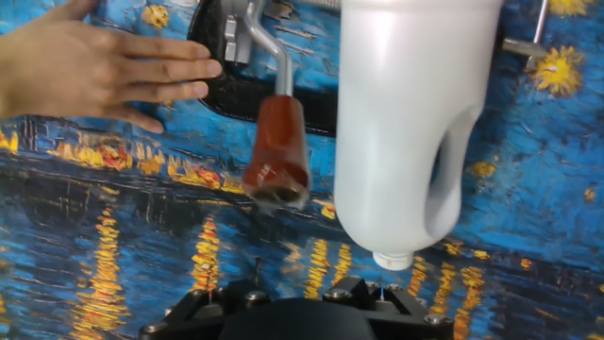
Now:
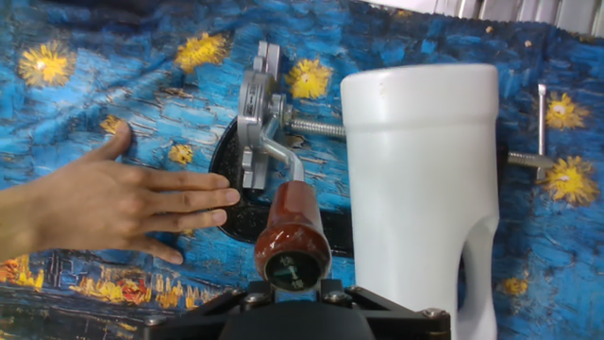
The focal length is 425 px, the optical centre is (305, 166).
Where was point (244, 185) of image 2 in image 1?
[227, 58]
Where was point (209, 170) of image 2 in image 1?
[188, 37]
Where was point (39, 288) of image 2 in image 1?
[14, 151]
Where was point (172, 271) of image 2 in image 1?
[152, 140]
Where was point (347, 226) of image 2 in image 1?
[331, 105]
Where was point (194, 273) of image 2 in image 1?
[175, 143]
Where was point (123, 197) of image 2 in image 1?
[96, 64]
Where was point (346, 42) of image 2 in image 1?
out of view
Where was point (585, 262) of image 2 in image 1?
[552, 150]
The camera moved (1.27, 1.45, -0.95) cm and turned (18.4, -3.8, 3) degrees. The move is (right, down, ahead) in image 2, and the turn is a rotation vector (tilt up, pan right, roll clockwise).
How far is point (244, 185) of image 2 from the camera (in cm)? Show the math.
In image 1: (227, 58)
Lens distortion: small
With the camera's turn undone = (227, 58) rotated by (-18.4, 3.8, -3) degrees = (256, 200)
Parallax in y = 200 - 185 = 15 px
Pixels from centre = 200 - 166 = 34 px
Depth = (focal length · move down - pixels from centre · move ahead) / parallax = (425 · 1.45 - 34 · (-0.95)) / 15 = (616.25 - (-32.3)) / 15 = 648.55 / 15 = 43.2 cm
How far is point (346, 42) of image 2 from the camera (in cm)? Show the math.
In image 1: out of view, so can't triangulate
Depth ≈ 45.2 cm
